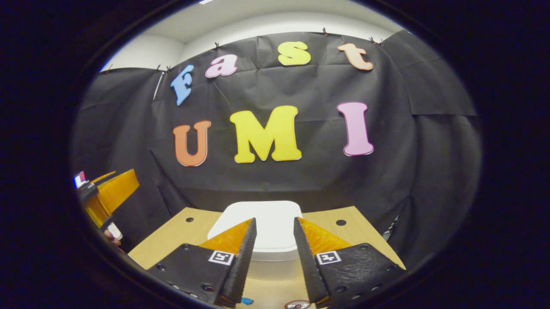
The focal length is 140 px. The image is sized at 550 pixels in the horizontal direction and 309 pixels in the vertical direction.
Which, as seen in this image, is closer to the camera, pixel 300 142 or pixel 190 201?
pixel 300 142

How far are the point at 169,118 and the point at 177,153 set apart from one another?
0.321 meters

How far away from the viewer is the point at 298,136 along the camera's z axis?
2.116 ft

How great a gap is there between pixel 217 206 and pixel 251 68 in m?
0.970

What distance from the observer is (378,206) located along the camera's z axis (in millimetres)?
609

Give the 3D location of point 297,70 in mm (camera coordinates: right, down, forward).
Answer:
(117, -553, 586)

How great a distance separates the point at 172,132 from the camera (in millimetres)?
723

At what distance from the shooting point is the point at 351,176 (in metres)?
0.630

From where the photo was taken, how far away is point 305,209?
0.714 m

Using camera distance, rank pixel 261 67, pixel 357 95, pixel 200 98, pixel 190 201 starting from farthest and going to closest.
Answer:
pixel 190 201 > pixel 200 98 > pixel 261 67 > pixel 357 95

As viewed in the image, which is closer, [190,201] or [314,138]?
[314,138]

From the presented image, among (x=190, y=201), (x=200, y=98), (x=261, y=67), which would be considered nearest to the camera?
(x=261, y=67)

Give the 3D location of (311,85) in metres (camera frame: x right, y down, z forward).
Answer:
(0.185, -0.436, 0.596)

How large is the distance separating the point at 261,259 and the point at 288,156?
0.535 meters

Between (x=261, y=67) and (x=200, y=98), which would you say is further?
(x=200, y=98)

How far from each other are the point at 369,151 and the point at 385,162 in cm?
14.8

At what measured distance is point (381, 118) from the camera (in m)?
0.522

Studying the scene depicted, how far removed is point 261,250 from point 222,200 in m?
0.622

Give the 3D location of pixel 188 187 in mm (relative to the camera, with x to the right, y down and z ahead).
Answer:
(-568, 206, 749)

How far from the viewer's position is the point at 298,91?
613mm

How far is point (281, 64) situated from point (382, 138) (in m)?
0.716

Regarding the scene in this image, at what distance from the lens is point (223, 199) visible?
0.738 m

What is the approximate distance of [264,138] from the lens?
2.196ft
